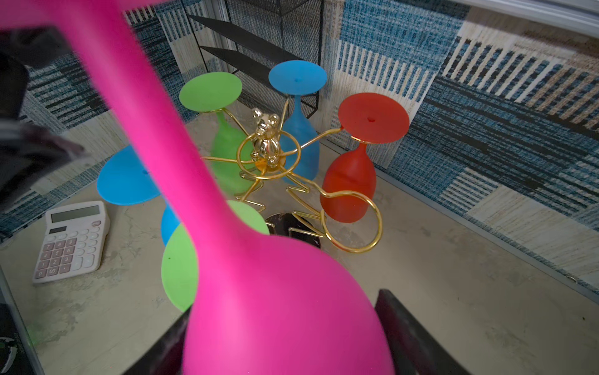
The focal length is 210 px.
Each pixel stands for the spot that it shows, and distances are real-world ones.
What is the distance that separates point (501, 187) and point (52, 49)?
63.5 cm

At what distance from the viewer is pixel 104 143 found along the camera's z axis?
59.9 cm

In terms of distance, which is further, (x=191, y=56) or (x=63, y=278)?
(x=191, y=56)

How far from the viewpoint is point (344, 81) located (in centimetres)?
52.7

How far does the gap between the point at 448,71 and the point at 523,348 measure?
477 millimetres

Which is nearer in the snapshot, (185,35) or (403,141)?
(403,141)

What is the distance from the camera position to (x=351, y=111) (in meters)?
0.235

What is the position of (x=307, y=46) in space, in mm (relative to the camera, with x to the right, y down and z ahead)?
(28, -325, 530)

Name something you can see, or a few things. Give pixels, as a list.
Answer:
- wine glass rack (265, 142)

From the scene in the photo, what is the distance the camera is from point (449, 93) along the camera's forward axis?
1.309 ft

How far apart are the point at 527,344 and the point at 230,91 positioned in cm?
62.5

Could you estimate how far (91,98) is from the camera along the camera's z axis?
529mm

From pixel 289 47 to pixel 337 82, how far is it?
15.9cm

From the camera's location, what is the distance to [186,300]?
0.132 m

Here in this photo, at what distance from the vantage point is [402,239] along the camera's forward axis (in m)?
0.475

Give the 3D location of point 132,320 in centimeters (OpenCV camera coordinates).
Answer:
(-30.4, 23.5, 39.0)

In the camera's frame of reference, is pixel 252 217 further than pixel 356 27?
No

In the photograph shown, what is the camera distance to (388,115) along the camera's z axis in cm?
23.0
